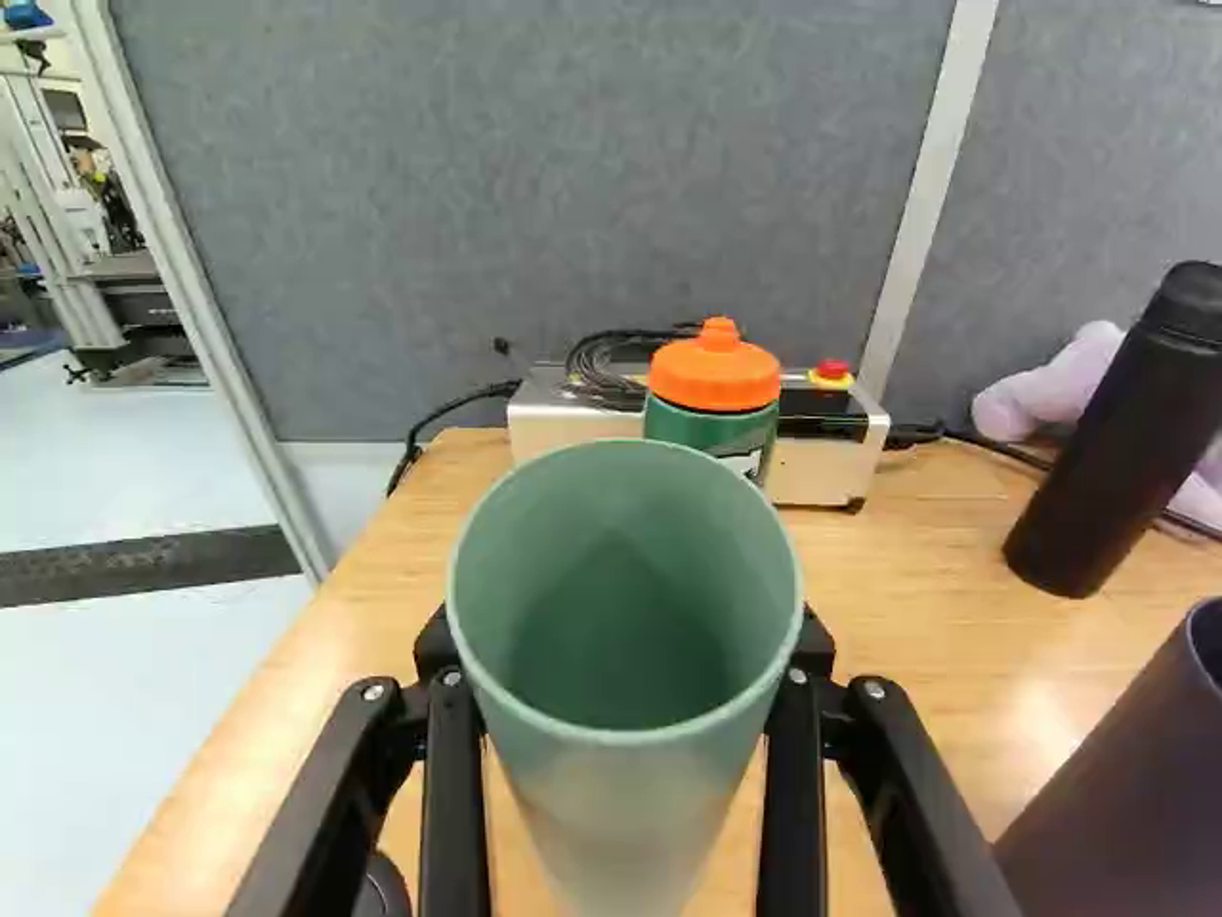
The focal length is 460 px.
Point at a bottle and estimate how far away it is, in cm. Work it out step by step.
Location: (715, 383)
Opposite edges: (652, 363), (778, 414)
Size in pixels = √((778 − 652)² + (414 − 363)²) = 136 px
True size ≈ 7.1 cm
Distance = focal length × true size / size in pixels = 460 × 7.1 / 136 = 24.0 cm
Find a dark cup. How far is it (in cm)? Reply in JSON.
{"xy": [1117, 839], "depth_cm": 14.7}
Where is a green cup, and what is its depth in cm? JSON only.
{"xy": [625, 597], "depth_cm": 15.7}
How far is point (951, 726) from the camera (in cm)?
28.1
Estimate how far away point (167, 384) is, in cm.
243.1
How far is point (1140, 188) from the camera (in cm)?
48.5
